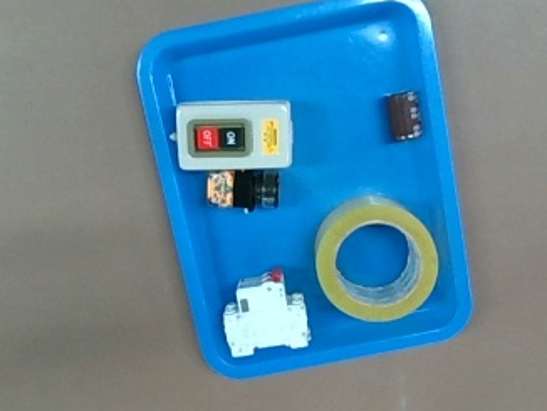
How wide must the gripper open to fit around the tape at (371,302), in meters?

0.111

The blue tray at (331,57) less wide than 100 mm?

nope

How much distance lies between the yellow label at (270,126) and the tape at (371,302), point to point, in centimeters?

18.8

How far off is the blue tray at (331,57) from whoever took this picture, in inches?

23.6

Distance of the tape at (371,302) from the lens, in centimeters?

60.6

